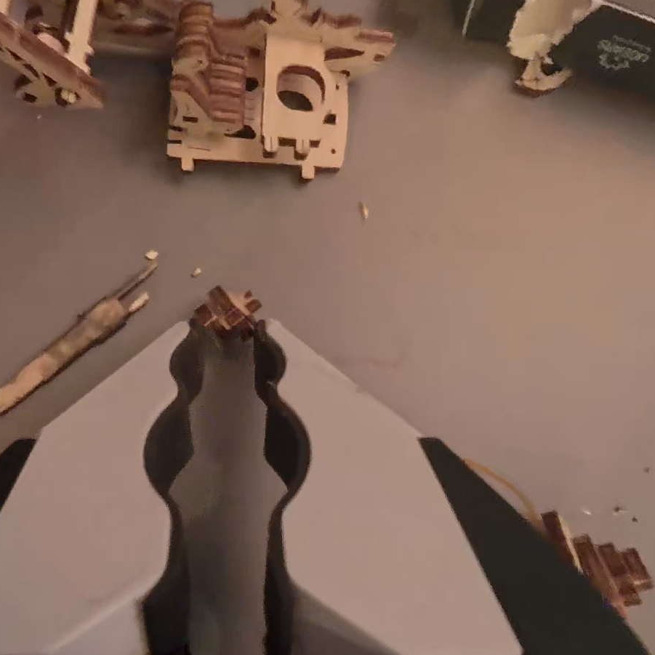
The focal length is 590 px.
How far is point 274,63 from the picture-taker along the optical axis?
154 mm

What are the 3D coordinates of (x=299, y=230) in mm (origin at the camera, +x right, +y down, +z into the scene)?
(-10, -26, 166)

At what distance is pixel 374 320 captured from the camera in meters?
0.166

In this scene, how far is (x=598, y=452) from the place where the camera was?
170 mm

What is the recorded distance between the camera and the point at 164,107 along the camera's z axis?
0.165 metres

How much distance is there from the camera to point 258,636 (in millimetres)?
145

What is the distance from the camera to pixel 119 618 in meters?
0.061

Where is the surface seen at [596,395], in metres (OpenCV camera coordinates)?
(0.070, 0.020, 0.173)

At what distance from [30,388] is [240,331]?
57 mm

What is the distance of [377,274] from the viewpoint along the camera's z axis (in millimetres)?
168

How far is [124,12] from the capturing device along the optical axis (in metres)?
0.138

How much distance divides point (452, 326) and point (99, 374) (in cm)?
9.7

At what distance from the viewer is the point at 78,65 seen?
0.115 m

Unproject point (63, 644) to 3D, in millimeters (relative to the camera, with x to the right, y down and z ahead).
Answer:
(-29, 35, 57)
